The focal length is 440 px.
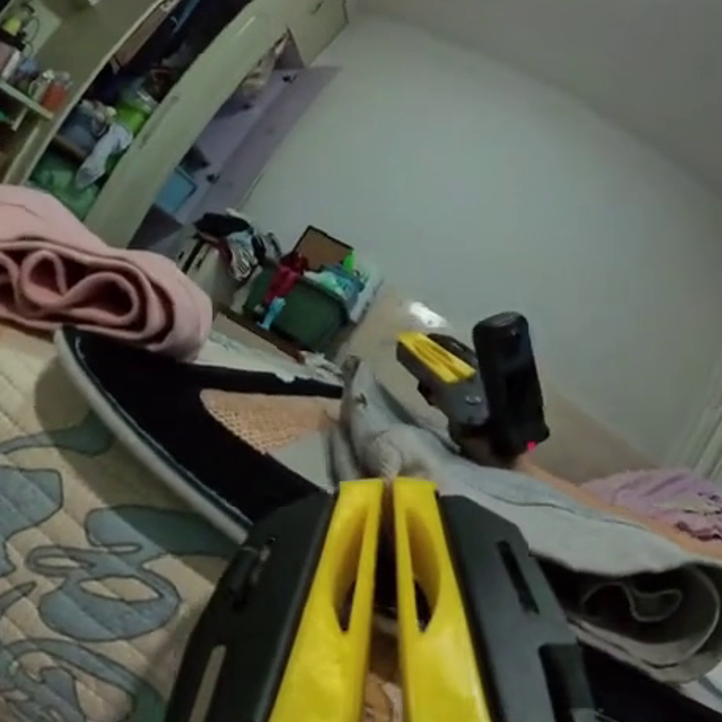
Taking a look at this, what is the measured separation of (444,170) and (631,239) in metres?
1.607

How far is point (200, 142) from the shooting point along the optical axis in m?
3.527

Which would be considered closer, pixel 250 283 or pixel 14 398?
pixel 14 398

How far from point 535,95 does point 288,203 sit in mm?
2380

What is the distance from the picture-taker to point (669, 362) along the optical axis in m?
2.994

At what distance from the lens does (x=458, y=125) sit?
359.2 centimetres

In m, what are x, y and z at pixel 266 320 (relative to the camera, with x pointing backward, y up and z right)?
(-2.902, 0.279, -0.612)

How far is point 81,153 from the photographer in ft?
8.010

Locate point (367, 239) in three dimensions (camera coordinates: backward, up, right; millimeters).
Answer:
(-3586, 982, 44)

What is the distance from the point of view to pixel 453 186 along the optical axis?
3527 mm

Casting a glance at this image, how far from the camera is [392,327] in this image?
10.921ft

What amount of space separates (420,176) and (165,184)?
2.028 metres

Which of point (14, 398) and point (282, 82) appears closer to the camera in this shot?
point (14, 398)

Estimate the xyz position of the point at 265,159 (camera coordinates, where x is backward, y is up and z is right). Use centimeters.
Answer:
(-372.4, 177.8, -82.7)

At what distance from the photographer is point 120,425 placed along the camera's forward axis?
20.4 centimetres

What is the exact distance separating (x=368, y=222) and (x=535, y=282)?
1.391m

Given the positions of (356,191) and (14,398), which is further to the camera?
(356,191)

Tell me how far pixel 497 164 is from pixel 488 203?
1.283ft

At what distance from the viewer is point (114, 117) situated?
251.1 cm

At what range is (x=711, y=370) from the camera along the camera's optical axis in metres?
2.903

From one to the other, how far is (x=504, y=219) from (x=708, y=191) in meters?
1.983
